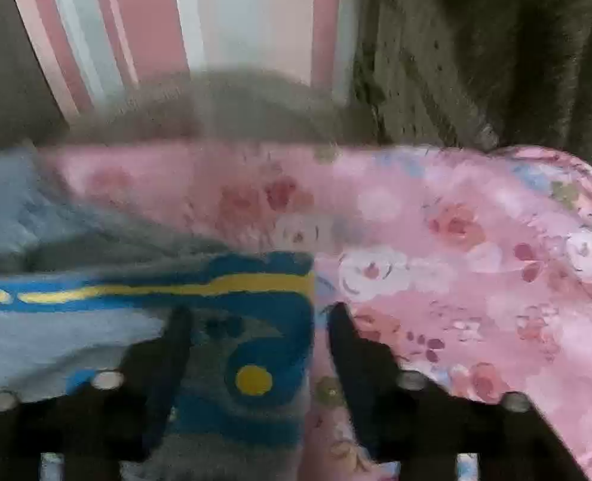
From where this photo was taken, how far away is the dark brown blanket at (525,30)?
Approx. 0.194 m
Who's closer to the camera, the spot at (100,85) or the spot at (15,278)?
The spot at (15,278)
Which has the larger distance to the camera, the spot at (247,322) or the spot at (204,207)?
The spot at (204,207)
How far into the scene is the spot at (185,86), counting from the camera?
Approx. 0.651 m
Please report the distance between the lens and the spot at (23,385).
Approx. 0.121 m
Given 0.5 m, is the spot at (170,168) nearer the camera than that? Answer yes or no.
Yes
